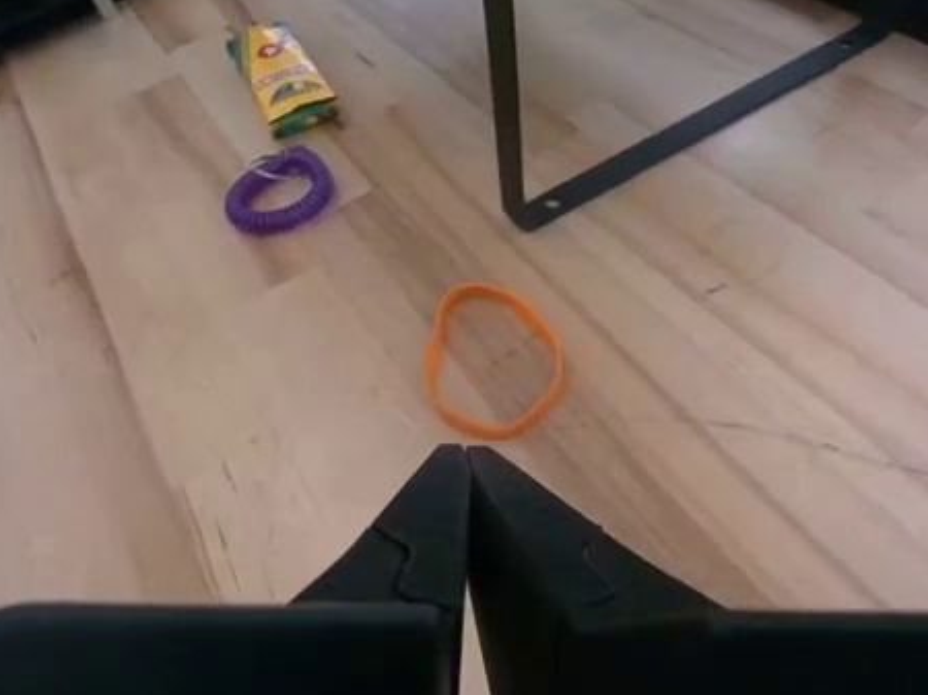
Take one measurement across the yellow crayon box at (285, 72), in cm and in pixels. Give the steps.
True size ≈ 3.5 cm
Edge pixels: (254, 90), (310, 59)
Apparent size = sqrt((310 - 254)^2 + (90 - 59)^2) = 64 px
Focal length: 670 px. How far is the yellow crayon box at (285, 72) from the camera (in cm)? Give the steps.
Distance from the camera = focal length * true size / apparent size = 670 * 3.5 / 64 = 36.6 cm
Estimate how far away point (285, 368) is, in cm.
26.1
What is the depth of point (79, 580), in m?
0.223
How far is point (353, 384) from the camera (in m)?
0.251
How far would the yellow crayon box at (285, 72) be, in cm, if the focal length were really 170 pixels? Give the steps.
Distance from the camera = focal length * true size / apparent size = 170 * 3.5 / 64 = 9.3 cm
